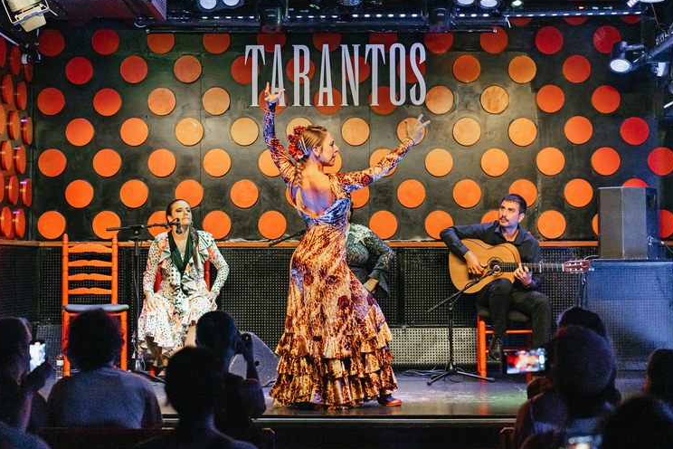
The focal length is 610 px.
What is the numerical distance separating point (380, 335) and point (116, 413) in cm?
216

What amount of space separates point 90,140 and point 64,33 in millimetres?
1168

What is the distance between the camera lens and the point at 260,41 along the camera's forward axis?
6330 mm

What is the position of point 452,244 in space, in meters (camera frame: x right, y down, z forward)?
(1.07, 0.19, 5.61)

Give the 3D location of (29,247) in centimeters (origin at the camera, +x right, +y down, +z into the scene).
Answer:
(-307, 23, 607)

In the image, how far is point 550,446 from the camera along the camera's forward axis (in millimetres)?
1607

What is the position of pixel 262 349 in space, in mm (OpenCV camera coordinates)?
(-589, 1001, 4861)

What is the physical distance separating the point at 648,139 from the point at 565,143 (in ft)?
2.80

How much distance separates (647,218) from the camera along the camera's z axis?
224 inches

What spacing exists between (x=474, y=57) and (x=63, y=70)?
429 cm

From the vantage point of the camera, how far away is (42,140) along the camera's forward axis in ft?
20.8

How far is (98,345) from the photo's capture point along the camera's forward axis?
6.97 feet

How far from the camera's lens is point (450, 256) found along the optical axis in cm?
569

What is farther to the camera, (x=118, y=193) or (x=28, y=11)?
(x=118, y=193)

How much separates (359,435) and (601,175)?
404 centimetres

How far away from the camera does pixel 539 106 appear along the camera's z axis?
6306 mm

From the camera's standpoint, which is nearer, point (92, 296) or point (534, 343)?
point (534, 343)

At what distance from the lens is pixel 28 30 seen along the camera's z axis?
17.9 ft

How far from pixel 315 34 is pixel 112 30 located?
83.6 inches

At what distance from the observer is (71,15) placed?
5.79 meters
